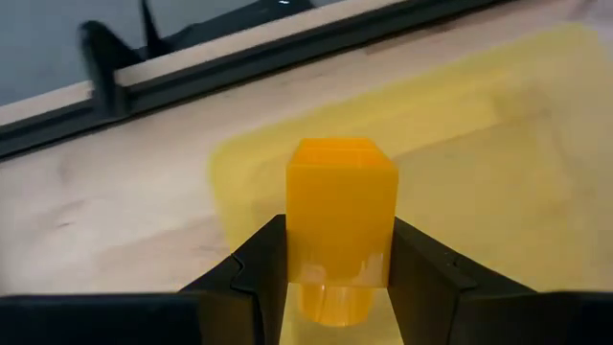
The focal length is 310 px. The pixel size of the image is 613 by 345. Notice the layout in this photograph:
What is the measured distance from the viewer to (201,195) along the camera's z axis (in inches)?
9.64

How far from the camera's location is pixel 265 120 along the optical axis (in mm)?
250

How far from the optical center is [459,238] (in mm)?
239

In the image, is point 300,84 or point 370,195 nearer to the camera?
point 370,195

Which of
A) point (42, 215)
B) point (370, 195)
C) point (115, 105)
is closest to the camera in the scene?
point (370, 195)

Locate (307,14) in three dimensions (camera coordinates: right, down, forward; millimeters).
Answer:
(0, -130, 250)

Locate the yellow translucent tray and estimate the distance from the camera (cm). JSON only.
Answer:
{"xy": [498, 182], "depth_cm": 24.3}

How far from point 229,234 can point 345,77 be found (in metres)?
0.156

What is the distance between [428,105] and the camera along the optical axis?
25.0 centimetres

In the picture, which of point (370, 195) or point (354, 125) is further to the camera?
point (354, 125)

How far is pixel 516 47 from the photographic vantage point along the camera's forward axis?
0.833 feet

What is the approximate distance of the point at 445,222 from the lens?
0.240 meters

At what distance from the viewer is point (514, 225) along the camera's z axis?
24.0 centimetres

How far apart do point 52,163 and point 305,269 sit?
0.262 metres

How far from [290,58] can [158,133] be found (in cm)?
12.2

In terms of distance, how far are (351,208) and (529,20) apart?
278 millimetres

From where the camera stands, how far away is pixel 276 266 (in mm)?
75

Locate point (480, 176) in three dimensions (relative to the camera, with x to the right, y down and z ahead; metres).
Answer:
(0.136, 0.001, 0.244)
